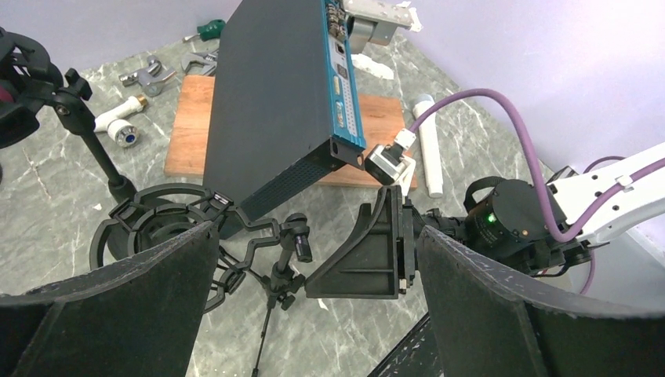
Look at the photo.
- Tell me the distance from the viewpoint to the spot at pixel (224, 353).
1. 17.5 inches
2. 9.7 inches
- 1
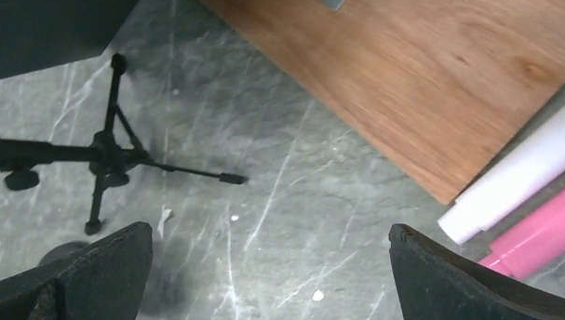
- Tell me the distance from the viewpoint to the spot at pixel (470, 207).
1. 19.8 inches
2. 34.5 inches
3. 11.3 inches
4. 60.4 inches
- 3
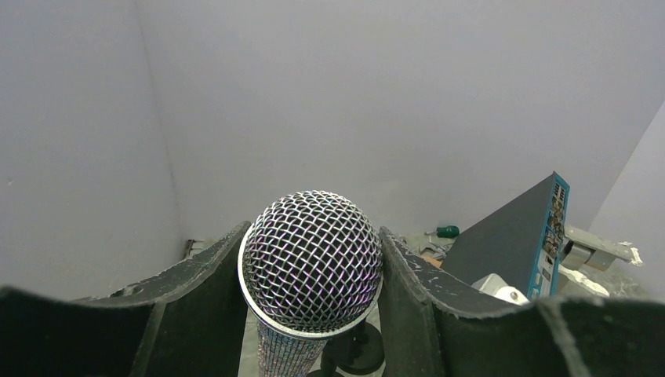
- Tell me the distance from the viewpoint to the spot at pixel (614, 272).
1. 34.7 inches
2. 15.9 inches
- 1
